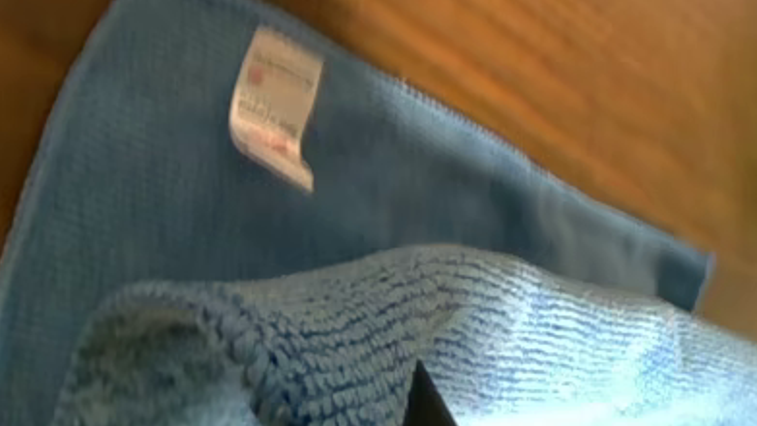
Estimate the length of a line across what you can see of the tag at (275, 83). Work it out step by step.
Actual span ≈ 3.5 cm
Endpoints: (269, 170), (280, 33)
Span in the image = sqrt((280 - 269)^2 + (170 - 33)^2) = 137 px
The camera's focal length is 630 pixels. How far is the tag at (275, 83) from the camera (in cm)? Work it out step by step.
Distance from the camera = focal length * actual span / span in the image = 630 * 3.5 / 137 = 16.1 cm
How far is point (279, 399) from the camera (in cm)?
7.0
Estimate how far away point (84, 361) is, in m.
0.104
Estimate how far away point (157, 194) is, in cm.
14.4
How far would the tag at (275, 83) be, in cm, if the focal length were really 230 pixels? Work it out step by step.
Distance from the camera = focal length * actual span / span in the image = 230 * 3.5 / 137 = 5.9 cm
